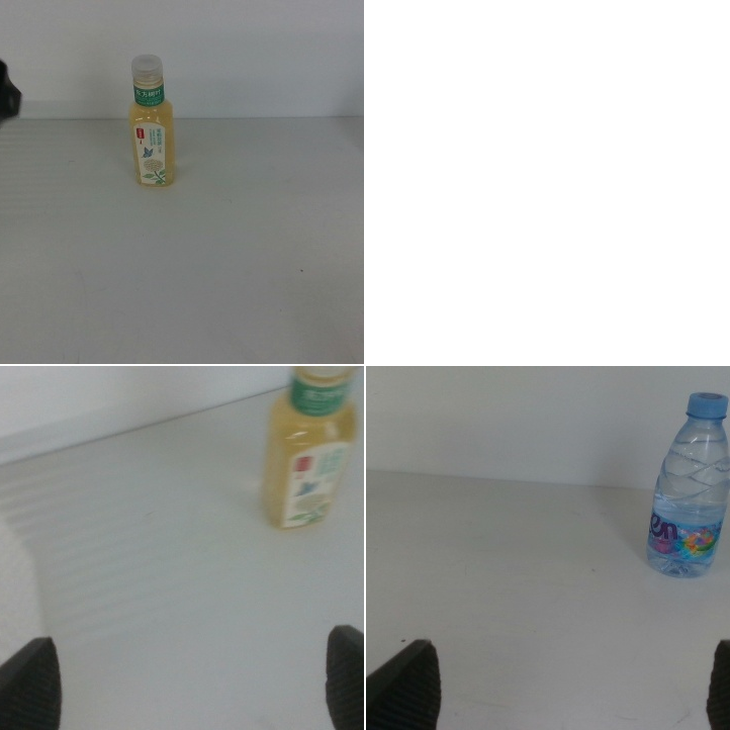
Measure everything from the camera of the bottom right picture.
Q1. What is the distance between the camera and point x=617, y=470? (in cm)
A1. about 61.8 cm

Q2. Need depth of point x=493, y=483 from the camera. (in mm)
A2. about 636 mm

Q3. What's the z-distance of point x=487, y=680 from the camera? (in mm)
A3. about 325 mm

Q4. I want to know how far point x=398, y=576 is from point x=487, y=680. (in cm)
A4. about 16.2 cm

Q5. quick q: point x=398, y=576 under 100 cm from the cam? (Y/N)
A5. Y

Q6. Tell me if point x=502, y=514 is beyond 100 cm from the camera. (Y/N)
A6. N

